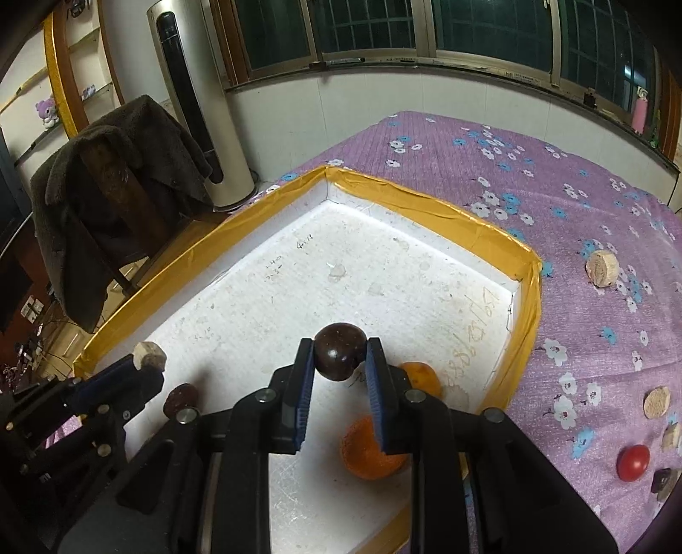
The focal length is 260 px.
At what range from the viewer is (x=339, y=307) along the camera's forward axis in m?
0.184

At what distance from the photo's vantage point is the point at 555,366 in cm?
12.8

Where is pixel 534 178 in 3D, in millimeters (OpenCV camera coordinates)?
(288, -150, 283)

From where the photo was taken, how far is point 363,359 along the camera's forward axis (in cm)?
11.1

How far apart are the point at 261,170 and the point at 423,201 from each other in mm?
1954

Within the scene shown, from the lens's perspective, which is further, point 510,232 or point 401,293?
point 510,232

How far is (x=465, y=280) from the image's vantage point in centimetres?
18.6

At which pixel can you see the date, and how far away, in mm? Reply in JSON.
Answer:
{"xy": [181, 399], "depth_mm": 133}

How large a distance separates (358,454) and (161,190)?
0.936m

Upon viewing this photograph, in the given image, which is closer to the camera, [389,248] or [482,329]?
[482,329]

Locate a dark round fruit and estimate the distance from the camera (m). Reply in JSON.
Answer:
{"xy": [340, 352], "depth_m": 0.107}

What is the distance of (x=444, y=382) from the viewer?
141mm

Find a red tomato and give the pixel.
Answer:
(633, 463)

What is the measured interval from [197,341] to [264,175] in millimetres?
1981

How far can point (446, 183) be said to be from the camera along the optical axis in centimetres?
28.1

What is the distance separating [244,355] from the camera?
0.545 ft

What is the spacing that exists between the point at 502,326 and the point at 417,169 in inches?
9.22

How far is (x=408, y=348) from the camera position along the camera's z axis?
0.158 m

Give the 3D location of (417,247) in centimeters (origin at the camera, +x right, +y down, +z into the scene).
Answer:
(6.6, -2.8, 21.1)

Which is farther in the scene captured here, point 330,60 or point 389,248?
point 330,60
